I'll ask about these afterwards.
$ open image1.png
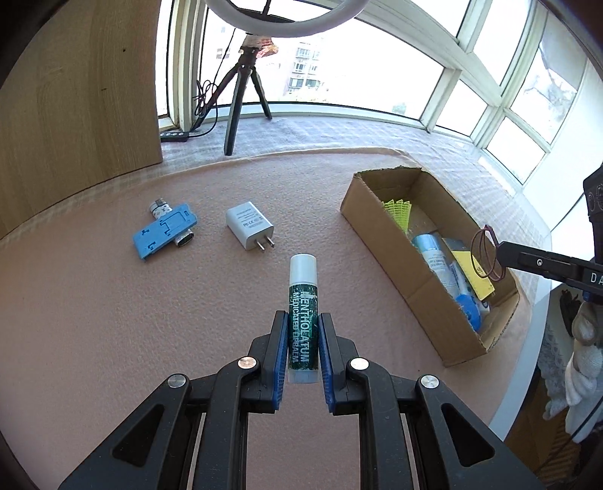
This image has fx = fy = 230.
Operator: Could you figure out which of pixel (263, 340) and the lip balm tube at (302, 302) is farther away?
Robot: Of pixel (263, 340) and the lip balm tube at (302, 302), the one farther from the camera is the lip balm tube at (302, 302).
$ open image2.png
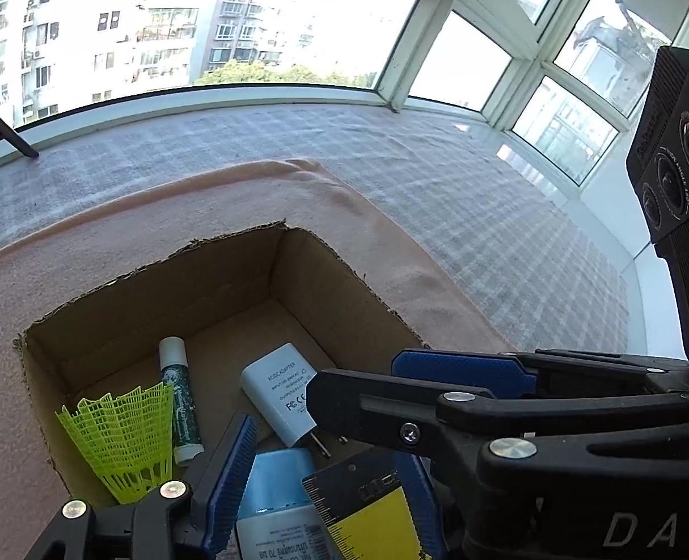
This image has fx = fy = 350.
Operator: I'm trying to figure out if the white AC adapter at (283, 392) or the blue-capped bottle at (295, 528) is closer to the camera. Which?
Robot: Between the white AC adapter at (283, 392) and the blue-capped bottle at (295, 528), the lens is nearest to the blue-capped bottle.
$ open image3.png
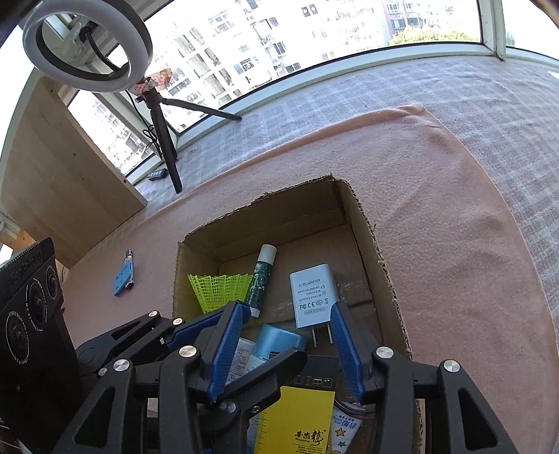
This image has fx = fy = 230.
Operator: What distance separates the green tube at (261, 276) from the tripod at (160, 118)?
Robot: The distance separating the green tube at (261, 276) and the tripod at (160, 118) is roughly 33.5 cm.
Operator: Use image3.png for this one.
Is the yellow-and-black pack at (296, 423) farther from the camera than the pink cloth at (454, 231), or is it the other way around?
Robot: Depth comparison of the yellow-and-black pack at (296, 423) and the pink cloth at (454, 231): the farther is the pink cloth.
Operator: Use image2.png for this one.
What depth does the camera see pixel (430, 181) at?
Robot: The distance from the camera to pixel (430, 181) is 51.2 cm.
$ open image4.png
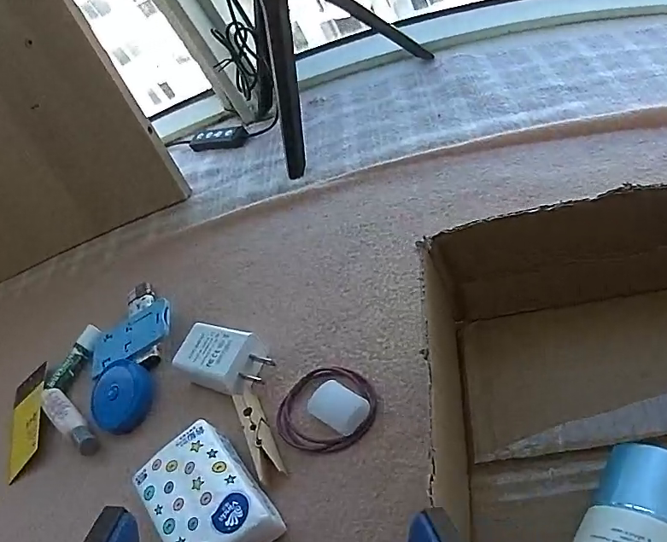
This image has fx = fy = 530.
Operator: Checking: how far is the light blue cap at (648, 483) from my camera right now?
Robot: The camera's distance to the light blue cap at (648, 483) comes out to 16.1 cm.
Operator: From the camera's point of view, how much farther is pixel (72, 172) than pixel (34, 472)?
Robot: The difference in camera distance, pixel (72, 172) minus pixel (34, 472), is 13.8 cm.
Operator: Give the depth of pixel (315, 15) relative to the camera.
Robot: Pixel (315, 15) appears at a camera distance of 51.9 cm.
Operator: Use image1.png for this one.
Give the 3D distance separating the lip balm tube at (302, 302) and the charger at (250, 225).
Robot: Measured in 3D, the distance from the lip balm tube at (302, 302) to the charger at (250, 225) is 14.3 cm.
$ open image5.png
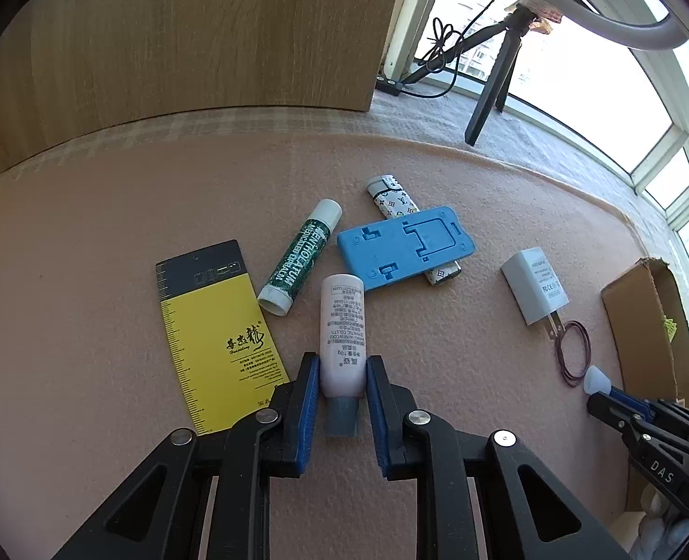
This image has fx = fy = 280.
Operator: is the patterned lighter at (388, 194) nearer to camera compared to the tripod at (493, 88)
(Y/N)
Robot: Y
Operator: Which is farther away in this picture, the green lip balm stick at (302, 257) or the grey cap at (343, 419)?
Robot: As for the green lip balm stick at (302, 257) and the grey cap at (343, 419), the farther away is the green lip balm stick.
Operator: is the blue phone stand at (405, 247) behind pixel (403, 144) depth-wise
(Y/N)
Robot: N
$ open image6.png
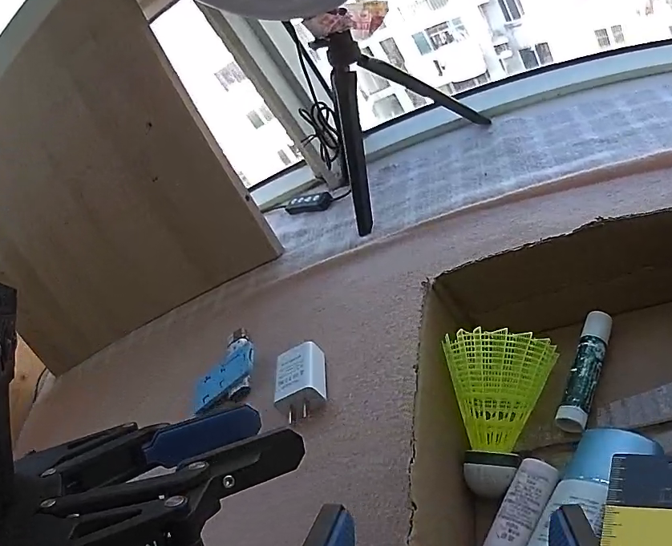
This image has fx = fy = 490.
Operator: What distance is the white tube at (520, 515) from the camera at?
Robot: The white tube at (520, 515) appears at a camera distance of 19.0 cm.
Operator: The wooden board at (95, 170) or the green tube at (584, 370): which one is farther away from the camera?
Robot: Of the wooden board at (95, 170) and the green tube at (584, 370), the one with the larger depth is the wooden board.
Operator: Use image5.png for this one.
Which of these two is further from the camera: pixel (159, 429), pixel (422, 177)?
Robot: Between pixel (159, 429) and pixel (422, 177), the more distant from the lens is pixel (422, 177).
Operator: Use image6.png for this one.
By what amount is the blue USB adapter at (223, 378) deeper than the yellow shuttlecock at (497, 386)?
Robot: The camera's distance to the blue USB adapter at (223, 378) is greater than its distance to the yellow shuttlecock at (497, 386) by 20.4 cm.
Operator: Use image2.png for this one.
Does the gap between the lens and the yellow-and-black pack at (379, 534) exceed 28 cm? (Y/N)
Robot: N
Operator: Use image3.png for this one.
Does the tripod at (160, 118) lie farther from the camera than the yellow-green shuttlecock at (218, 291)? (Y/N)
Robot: Y
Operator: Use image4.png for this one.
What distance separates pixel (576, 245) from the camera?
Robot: Seen from the camera, pixel (576, 245) lies at a depth of 23.2 cm.
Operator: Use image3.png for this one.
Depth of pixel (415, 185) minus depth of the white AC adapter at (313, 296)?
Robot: The depth gap between the white AC adapter at (313, 296) and the farther pixel (415, 185) is 4.1 cm.
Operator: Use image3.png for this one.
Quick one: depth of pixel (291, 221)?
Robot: The camera depth at pixel (291, 221) is 21.9 cm.
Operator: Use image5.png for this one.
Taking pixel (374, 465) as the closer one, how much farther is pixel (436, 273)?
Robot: Taking pixel (374, 465) as the reference, pixel (436, 273) is farther away by 4.5 cm.
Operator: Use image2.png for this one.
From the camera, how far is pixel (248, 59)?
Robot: The estimated depth of pixel (248, 59) from the camera is 47.7 cm.
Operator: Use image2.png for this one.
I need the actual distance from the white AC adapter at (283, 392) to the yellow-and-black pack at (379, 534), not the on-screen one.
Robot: The vector from the white AC adapter at (283, 392) to the yellow-and-black pack at (379, 534) has a length of 8.5 cm.
